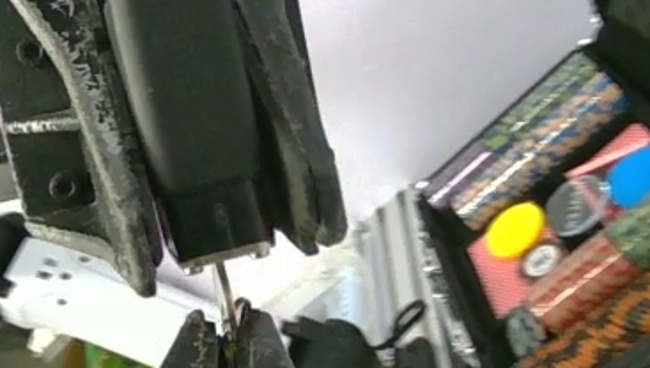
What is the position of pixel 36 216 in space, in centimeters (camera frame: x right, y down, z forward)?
(-6.4, 0.7, 16.3)

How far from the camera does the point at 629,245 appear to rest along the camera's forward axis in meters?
0.505

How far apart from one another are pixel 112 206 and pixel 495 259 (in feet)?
1.772

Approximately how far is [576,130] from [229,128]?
0.553 m

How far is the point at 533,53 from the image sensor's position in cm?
72.2

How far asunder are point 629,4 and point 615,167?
0.136 m

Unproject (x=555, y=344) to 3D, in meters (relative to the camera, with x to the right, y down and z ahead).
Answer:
(0.145, 0.103, 0.504)

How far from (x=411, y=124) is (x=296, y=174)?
659 mm

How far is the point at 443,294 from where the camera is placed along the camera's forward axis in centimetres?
64.3

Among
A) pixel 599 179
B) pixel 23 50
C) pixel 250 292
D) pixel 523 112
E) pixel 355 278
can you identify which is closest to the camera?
pixel 23 50

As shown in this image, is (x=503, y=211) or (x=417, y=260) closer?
(x=503, y=211)

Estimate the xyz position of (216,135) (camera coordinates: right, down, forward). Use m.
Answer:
(-0.016, -0.007, 0.109)

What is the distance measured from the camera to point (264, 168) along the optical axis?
0.376 ft

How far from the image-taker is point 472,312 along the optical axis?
0.593 m

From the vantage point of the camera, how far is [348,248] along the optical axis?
0.839 m

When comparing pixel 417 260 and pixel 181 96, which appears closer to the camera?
pixel 181 96

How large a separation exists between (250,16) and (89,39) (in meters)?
0.026

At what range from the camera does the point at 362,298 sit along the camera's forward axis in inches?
30.09

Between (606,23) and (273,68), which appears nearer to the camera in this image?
(273,68)

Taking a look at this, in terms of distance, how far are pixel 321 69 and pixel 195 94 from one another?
62.1cm

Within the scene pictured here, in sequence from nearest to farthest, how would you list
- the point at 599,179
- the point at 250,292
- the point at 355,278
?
the point at 599,179
the point at 355,278
the point at 250,292

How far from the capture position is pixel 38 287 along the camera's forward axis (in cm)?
49.4

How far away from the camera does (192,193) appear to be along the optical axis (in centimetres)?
11.0
